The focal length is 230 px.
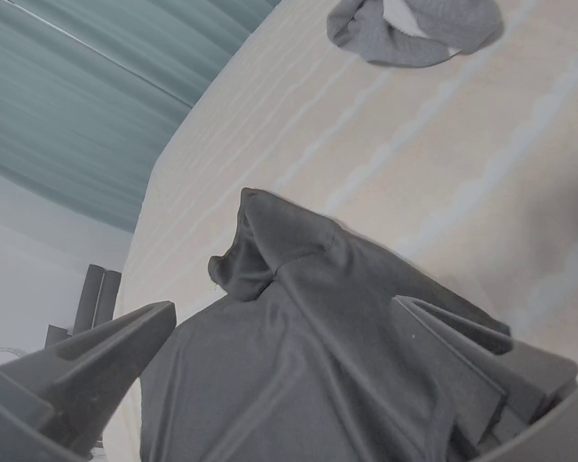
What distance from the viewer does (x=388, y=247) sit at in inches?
6.53

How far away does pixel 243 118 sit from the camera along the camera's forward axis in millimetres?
439

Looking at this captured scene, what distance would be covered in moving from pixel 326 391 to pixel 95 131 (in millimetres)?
1947

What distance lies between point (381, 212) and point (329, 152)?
9.5cm

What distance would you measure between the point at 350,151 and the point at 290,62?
300 millimetres

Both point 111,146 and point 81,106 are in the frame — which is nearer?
point 81,106

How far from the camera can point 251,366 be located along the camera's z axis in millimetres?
211

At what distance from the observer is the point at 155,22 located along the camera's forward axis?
32.42 inches

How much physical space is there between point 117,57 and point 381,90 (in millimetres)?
1542

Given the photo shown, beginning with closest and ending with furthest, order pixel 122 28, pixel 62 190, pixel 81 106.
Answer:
pixel 122 28 → pixel 81 106 → pixel 62 190

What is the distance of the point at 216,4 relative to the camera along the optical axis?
2.726ft

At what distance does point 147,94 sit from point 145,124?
226 millimetres

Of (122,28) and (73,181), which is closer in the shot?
(122,28)

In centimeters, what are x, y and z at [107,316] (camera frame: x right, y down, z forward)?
(-157.7, 82.4, 173.1)

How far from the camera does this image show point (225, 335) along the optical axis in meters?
0.257

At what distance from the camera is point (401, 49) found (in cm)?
17.7

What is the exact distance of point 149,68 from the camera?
1026mm

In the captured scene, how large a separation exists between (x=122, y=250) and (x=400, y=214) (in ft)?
8.644

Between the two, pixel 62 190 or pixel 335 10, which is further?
pixel 62 190

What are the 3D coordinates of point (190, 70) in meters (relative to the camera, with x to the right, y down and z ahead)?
(-0.581, -0.924, 1.100)

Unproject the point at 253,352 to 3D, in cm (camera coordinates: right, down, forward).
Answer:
(-3.2, 11.7, 21.6)

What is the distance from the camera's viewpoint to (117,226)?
211.9cm

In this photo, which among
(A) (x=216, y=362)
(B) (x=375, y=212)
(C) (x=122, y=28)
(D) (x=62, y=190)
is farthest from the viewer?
(D) (x=62, y=190)
